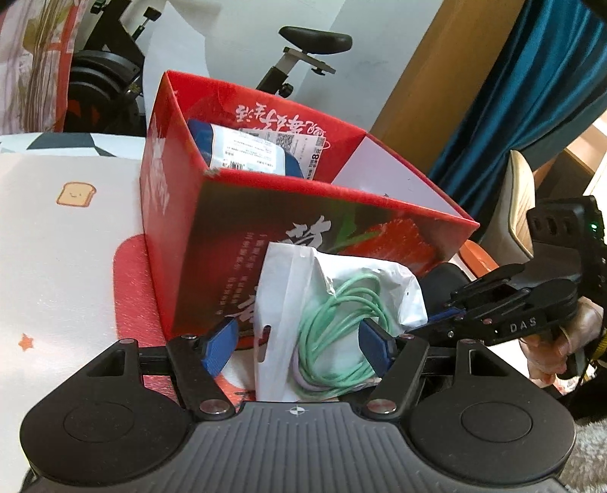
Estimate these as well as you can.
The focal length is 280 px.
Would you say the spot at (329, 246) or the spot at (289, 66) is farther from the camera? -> the spot at (289, 66)
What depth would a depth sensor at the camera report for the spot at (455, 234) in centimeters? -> approximately 25.1 centimeters
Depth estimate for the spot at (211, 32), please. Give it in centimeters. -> approximately 79.0 centimeters
